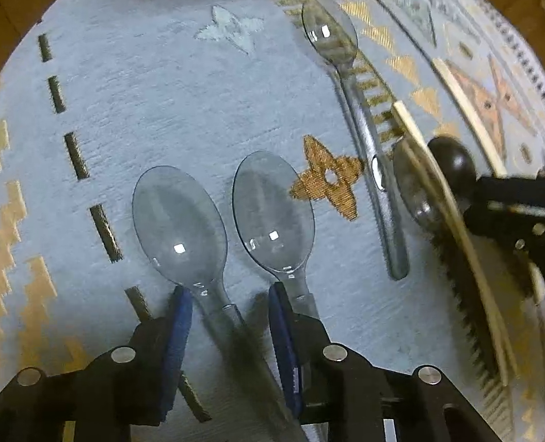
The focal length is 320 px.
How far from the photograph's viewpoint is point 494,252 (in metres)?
0.17

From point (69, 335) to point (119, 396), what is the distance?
7.2 cm

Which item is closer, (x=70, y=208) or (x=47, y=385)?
(x=47, y=385)

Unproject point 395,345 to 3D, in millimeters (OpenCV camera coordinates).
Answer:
(63, 61, 142)

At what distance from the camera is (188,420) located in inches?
4.48

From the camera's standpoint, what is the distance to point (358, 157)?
156 mm

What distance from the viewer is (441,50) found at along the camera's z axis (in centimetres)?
19.8

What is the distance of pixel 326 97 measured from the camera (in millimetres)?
159

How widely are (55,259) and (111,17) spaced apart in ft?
0.46

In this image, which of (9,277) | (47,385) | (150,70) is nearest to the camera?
(47,385)

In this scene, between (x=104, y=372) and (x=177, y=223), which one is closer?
(x=104, y=372)

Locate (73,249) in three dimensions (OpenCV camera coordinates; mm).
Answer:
(-84, 12, 116)

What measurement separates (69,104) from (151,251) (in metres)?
0.09

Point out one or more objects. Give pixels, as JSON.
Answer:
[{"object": "clear spoon", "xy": [179, 226]}]

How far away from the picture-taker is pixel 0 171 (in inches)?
4.39

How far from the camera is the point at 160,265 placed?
0.12 m

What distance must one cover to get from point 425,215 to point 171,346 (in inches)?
5.47

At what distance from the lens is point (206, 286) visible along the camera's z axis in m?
0.13
